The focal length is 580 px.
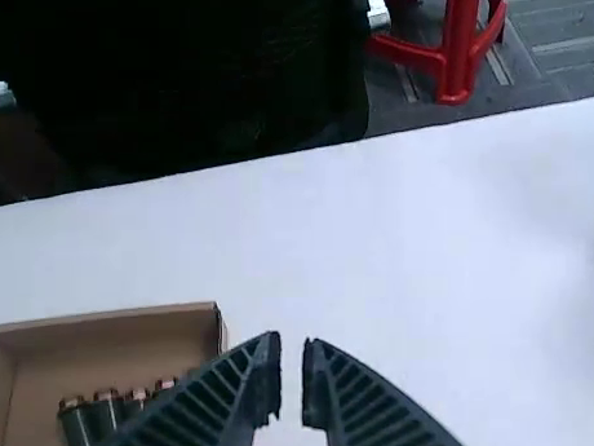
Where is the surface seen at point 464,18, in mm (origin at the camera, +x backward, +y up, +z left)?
(-1201, 413, -340)

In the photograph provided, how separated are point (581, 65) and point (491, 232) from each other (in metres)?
1.240

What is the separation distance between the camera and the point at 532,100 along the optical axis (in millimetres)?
1404

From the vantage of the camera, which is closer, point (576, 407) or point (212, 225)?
point (576, 407)

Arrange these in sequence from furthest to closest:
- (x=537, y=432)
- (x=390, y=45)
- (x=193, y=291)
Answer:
(x=390, y=45) → (x=193, y=291) → (x=537, y=432)

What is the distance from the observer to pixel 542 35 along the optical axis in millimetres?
1502

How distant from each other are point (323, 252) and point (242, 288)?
0.206 ft

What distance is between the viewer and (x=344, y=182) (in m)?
0.439

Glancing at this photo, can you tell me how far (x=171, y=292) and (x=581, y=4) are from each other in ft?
5.033

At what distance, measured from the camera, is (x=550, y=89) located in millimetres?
1410

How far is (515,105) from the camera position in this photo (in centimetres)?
140.2

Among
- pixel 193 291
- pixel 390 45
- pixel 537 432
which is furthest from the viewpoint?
pixel 390 45

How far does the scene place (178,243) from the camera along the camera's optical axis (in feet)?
1.418

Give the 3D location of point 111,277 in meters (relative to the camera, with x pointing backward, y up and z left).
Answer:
(-0.425, -0.039, 0.134)

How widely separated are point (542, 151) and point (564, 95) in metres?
1.102

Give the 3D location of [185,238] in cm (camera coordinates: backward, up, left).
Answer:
(-43.3, -1.2, 8.2)

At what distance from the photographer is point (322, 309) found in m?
0.390

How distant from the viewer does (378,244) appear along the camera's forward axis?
409mm

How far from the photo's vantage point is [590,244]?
0.388 m

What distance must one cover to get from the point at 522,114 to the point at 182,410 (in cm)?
41.4

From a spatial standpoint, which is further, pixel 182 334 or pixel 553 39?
pixel 553 39

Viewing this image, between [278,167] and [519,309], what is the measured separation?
0.205m

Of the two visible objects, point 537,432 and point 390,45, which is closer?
point 537,432
